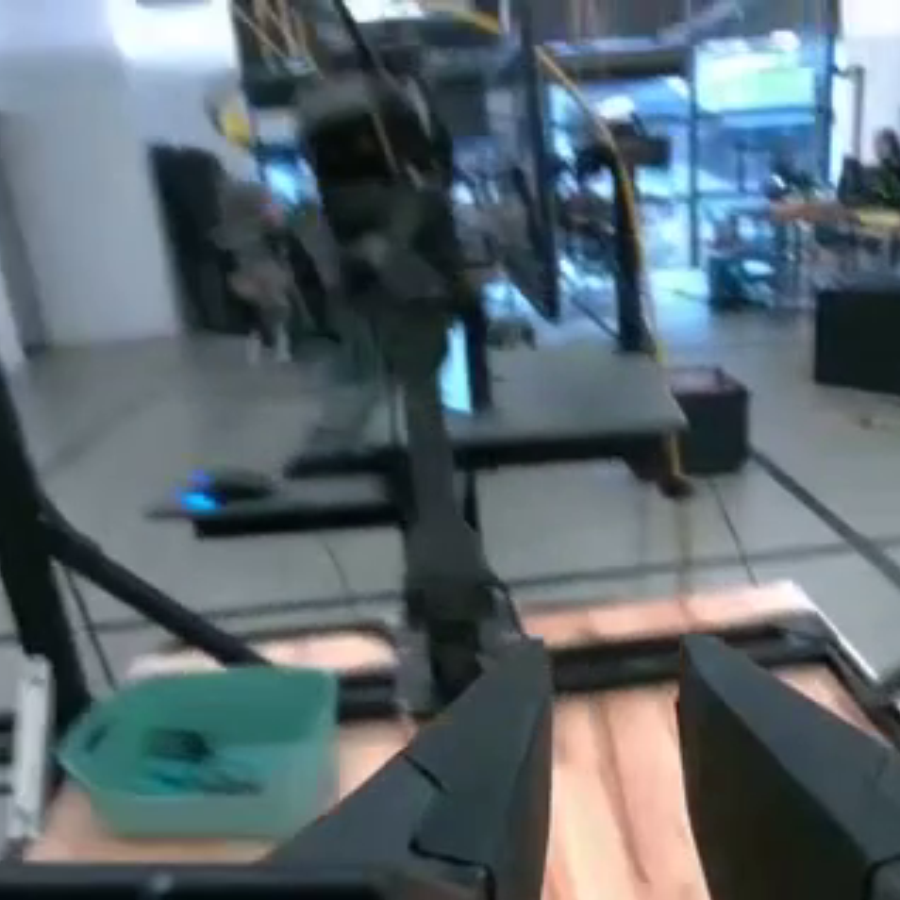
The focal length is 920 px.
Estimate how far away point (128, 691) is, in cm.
80.0
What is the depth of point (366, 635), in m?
1.007
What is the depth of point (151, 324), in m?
5.670
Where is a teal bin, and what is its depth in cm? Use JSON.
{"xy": [199, 751], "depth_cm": 81.8}
